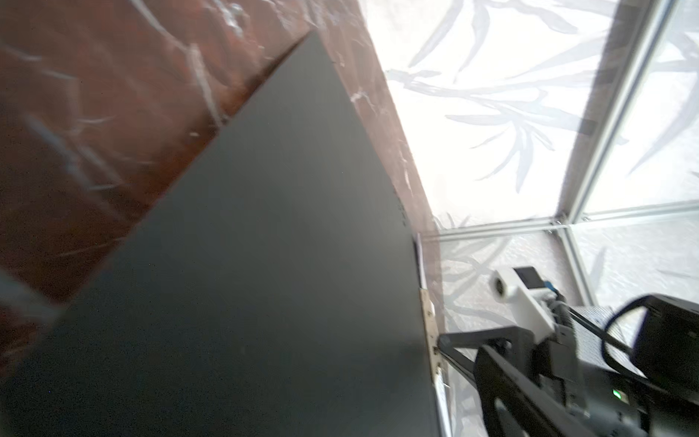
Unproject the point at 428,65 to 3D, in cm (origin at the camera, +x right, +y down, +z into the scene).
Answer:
(14.8, -26.6, 46.6)

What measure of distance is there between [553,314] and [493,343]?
63 mm

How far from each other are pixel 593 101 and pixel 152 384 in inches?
28.53

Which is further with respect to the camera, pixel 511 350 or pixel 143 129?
pixel 511 350

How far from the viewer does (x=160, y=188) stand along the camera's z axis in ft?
0.319

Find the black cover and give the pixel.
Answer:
[264, 285]

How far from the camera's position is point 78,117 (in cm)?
7.9

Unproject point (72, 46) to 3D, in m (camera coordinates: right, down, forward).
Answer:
(-0.088, -0.051, 0.080)

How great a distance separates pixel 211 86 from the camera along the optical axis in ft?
0.406

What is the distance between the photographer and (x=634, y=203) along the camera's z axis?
0.702m

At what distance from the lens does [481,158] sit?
25.09 inches

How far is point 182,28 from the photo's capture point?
0.374 ft

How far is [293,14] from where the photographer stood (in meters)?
0.201

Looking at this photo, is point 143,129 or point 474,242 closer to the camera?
point 143,129

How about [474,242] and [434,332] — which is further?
[474,242]

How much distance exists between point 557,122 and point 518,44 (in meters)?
0.211

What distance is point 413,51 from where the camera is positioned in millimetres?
448

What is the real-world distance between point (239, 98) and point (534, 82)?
55.9 centimetres
